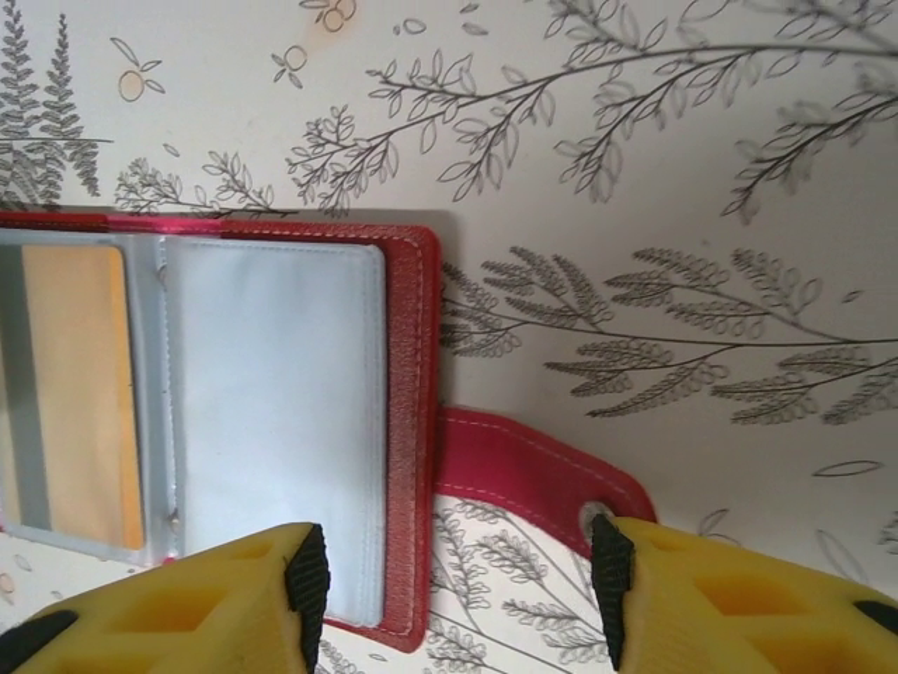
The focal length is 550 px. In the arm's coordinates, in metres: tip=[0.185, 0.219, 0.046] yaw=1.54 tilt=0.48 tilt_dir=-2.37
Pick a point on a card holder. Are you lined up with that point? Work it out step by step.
Card holder: pixel (247, 344)
Spot straight below the gripper: (509, 477)
Gap right in the image ≈ -0.065 m
Gap up in the image ≈ 0.029 m
Image right, in the arm's axes = (cos(yaw), sin(yaw)) = (cos(1.54), sin(1.54)) = (0.031, 1.000)
Image up, in the arm's axes = (-sin(yaw), cos(yaw)) = (-1.000, 0.031)
Move = gap right × image right + gap up × image up = -0.065 × (0.031, 1.000) + 0.029 × (-1.000, 0.031) = (-0.031, -0.064) m
Target = tip + move = (0.185, 0.219) + (-0.031, -0.064) = (0.154, 0.155) m
Distance to move = √((-0.031)² + (-0.064)²) = 0.071 m
Lined up (within 0.02 m)? 0.071 ≥ 0.02, so no
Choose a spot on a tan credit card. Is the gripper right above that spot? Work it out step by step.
Tan credit card: pixel (66, 396)
Spot straight below the gripper: (509, 477)
Gap right in the image ≈ -0.129 m
Gap up in the image ≈ 0.013 m
Image right, in the arm's axes = (cos(yaw), sin(yaw)) = (cos(1.54), sin(1.54)) = (0.031, 1.000)
Image up, in the arm's axes = (-sin(yaw), cos(yaw)) = (-1.000, 0.031)
Move = gap right × image right + gap up × image up = -0.129 × (0.031, 1.000) + 0.013 × (-1.000, 0.031) = (-0.017, -0.129) m
Target = tip + move = (0.185, 0.219) + (-0.017, -0.129) = (0.168, 0.090) m
Distance to move = √((-0.017)² + (-0.129)²) = 0.130 m
Lined up (within 0.02 m)? 0.130 ≥ 0.02, so no
